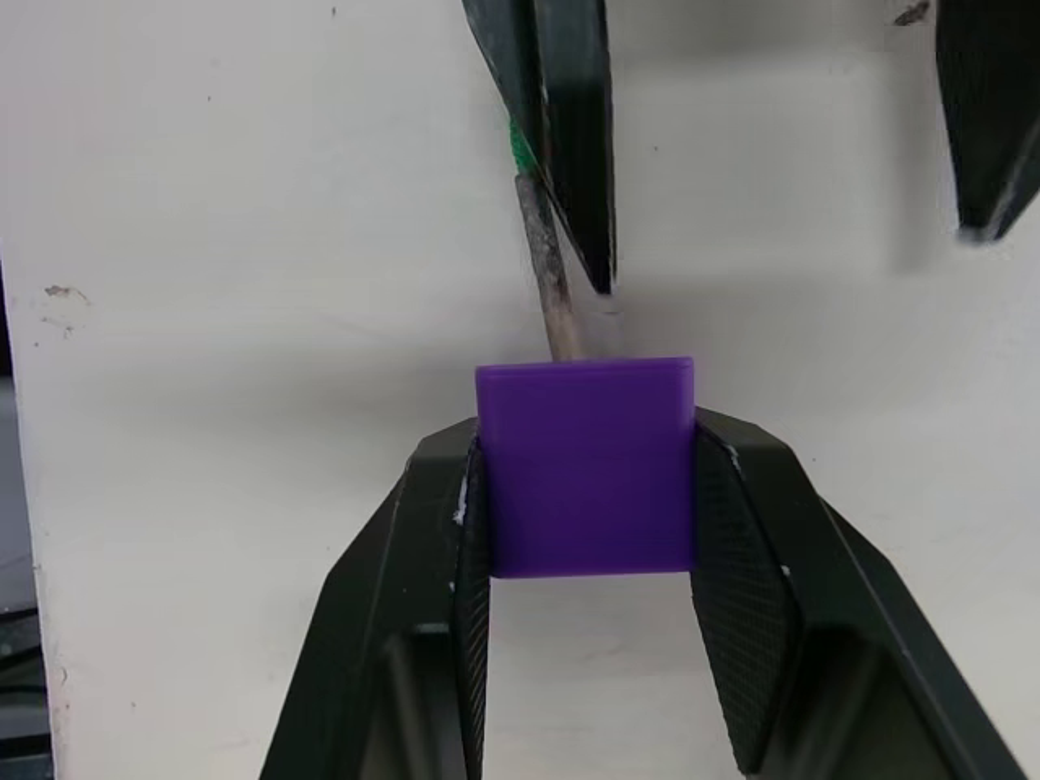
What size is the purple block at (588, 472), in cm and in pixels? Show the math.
Physical size ≈ 2.8 cm
Edges: (583, 363), (593, 574)
Size in pixels = √((593 - 583)² + (574 - 363)²) = 211 px
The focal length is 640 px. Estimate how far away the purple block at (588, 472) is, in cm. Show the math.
Depth = focal length × physical size / size in pixels = 640 × 2.8 / 211 = 8.5 cm
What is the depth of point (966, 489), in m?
0.11
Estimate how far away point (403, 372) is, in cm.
10.8
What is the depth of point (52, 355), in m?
0.11
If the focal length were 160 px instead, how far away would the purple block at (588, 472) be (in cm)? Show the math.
Depth = focal length × physical size / size in pixels = 160 × 2.8 / 211 = 2.1 cm
